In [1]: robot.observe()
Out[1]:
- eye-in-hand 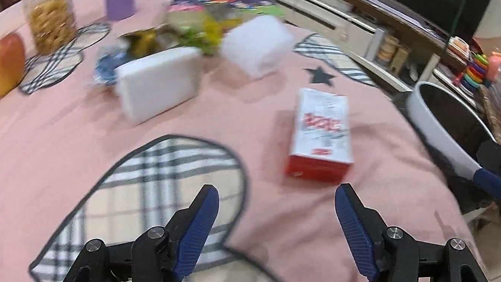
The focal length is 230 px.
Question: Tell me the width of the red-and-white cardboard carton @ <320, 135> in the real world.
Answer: Something like 1.9 inches.

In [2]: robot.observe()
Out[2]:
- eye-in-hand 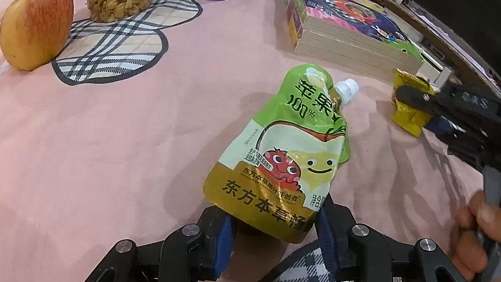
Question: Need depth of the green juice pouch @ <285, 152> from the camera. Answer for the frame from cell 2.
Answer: Looks like 4.3 inches.

